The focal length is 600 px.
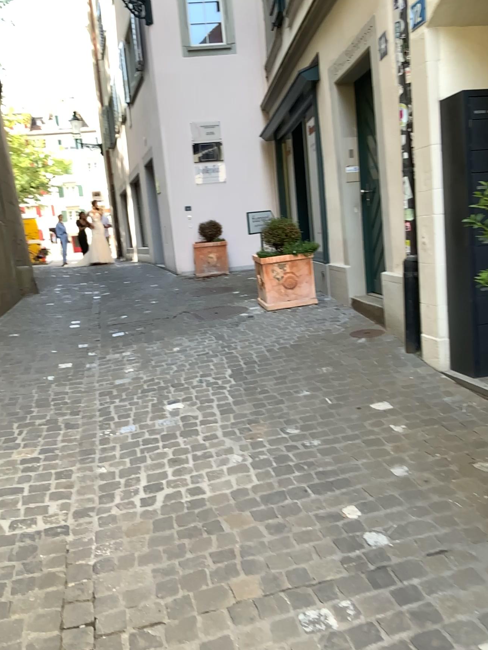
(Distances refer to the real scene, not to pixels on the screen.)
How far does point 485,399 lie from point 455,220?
112 centimetres

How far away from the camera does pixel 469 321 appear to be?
3735mm

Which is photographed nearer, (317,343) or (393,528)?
(393,528)

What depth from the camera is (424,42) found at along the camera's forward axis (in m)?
3.68

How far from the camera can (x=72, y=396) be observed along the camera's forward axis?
4.14 meters

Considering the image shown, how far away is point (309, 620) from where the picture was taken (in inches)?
73.0

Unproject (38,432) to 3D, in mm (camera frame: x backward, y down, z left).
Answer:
(-3520, 633, 1201)

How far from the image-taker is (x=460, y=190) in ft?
11.8

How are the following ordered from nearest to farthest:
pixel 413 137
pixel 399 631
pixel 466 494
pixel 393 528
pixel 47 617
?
pixel 399 631 < pixel 47 617 < pixel 393 528 < pixel 466 494 < pixel 413 137

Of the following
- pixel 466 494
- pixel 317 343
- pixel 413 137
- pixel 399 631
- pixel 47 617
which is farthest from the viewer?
pixel 317 343

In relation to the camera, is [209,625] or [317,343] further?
[317,343]

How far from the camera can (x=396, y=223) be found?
432 centimetres

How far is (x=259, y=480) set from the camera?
2739 millimetres

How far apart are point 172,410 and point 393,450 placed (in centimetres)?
144

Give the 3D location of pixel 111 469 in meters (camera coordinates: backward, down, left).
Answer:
(-3.00, 0.72, 0.66)

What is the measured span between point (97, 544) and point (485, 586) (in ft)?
4.70

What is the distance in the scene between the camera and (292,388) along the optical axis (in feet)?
12.8

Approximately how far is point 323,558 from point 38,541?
1144 mm

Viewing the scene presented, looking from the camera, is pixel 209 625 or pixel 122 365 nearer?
pixel 209 625

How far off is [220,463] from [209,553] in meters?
0.72

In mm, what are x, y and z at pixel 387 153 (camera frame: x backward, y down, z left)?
(-4206, -1213, -1020)

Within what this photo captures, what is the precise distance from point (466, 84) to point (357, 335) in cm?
202

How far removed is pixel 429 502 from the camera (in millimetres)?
2416
